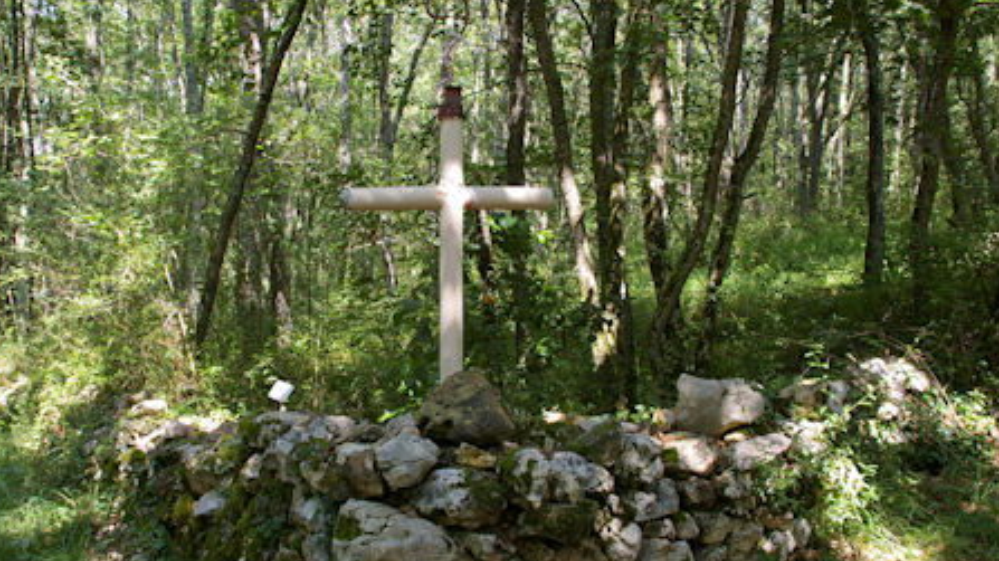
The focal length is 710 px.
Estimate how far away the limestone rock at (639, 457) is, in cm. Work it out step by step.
Edge pixels: (639, 432), (639, 489)
Real size: about 30.8 cm
Size in pixels = 489 - 432 = 57 px
Distance = focal length * real size / size in pixels = 710 * 30.8 / 57 = 383.6 cm
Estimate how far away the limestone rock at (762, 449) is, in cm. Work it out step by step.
Edge pixels: (727, 459), (792, 445)
Real size: about 37.5 cm
Size in pixels = sqrt((792 - 727)^2 + (459 - 445)^2) = 66 px
Distance = focal length * real size / size in pixels = 710 * 37.5 / 66 = 403.4 cm
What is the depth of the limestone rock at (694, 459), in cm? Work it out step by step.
Edge pixels: (663, 455), (719, 455)
Real size: about 31.0 cm
Size in pixels = 719 - 663 = 56 px
Distance = focal length * real size / size in pixels = 710 * 31.0 / 56 = 393.0 cm
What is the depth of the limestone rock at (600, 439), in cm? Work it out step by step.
Edge pixels: (572, 443), (622, 443)
Real size: about 27.1 cm
Size in pixels = 622 - 572 = 50 px
Distance = focal length * real size / size in pixels = 710 * 27.1 / 50 = 384.8 cm
